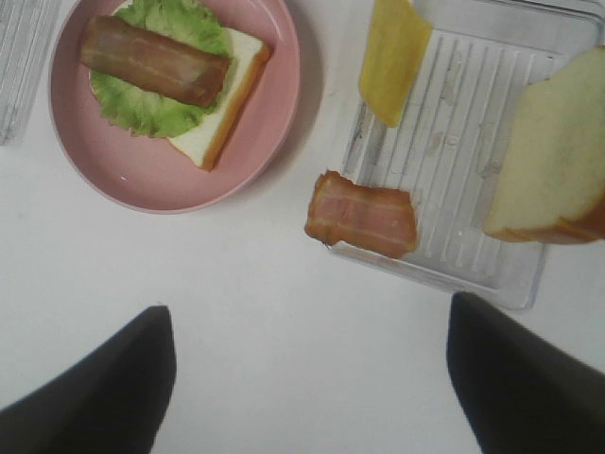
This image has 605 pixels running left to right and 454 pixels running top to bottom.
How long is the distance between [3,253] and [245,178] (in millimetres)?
233

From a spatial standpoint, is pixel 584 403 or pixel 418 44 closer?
pixel 584 403

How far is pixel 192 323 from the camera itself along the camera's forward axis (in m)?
0.37

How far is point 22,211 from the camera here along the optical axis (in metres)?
0.41

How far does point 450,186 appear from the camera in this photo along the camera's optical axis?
1.127 ft

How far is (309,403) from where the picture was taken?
353 millimetres

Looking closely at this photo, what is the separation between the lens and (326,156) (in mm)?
362

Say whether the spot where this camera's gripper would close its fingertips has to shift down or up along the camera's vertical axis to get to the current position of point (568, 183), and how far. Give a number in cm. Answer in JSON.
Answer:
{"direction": "up", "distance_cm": 4.4}

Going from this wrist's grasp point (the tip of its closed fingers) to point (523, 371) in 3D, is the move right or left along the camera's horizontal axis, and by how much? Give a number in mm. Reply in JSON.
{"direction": "right", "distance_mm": 39}

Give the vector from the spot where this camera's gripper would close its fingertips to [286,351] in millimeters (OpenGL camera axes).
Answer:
(-13, -76, -238)

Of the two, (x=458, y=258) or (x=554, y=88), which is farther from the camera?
(x=458, y=258)

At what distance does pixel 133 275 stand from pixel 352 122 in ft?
0.70

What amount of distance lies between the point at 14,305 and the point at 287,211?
0.25 metres

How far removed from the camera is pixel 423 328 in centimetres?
34.1

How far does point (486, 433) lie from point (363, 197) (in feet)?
0.82

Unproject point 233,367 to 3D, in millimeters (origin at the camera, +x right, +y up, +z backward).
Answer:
(-53, -121, -365)

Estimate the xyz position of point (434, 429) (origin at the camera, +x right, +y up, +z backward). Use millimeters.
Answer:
(92, -155, -336)

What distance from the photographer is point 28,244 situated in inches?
15.95

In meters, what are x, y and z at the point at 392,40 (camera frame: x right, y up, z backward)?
(0.059, 0.112, -0.313)

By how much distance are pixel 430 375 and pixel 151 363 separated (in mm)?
278

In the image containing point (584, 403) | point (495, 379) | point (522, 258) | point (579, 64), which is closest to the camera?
point (584, 403)

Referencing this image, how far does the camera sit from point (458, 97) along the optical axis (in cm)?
34.7

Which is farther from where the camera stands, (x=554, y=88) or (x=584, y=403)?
(x=554, y=88)

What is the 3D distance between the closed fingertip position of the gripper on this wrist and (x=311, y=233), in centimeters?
15.3

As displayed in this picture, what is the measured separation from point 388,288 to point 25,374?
1.015 ft

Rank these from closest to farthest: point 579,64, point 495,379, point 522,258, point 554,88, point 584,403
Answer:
point 584,403 < point 495,379 < point 579,64 < point 554,88 < point 522,258

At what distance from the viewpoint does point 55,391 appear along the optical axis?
3.14 inches
